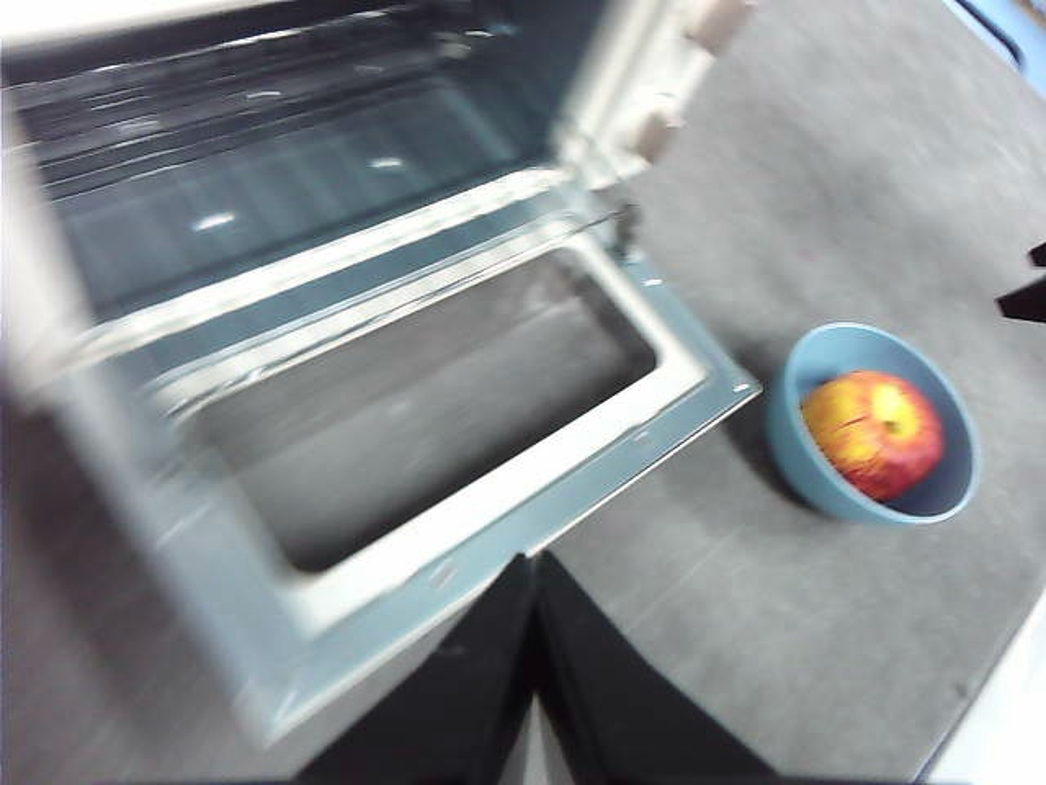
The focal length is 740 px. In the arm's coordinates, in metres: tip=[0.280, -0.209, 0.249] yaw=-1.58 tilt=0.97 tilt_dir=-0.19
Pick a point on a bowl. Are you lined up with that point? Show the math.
Bowl: pixel (818, 362)
Spot straight below the gripper: (392, 766)
Gap right in the image ≈ 0.225 m
Gap up in the image ≈ 0.220 m
Image right, in the arm's axes = (cos(yaw), sin(yaw)) = (cos(-1.58), sin(-1.58)) = (-0.009, -1.000)
Image up, in the arm's axes = (-sin(yaw), cos(yaw)) = (1.000, -0.009)
Move = gap right × image right + gap up × image up = 0.225 × (-0.009, -1.000) + 0.220 × (1.000, -0.009) = (0.218, -0.227) m
Target = tip + move = (0.280, -0.209) + (0.218, -0.227) = (0.498, -0.436) m
Length of the move = √(0.218² + (-0.227)²) = 0.315 m
Lined up (within 0.02 m)? 0.315 ≥ 0.02, so no
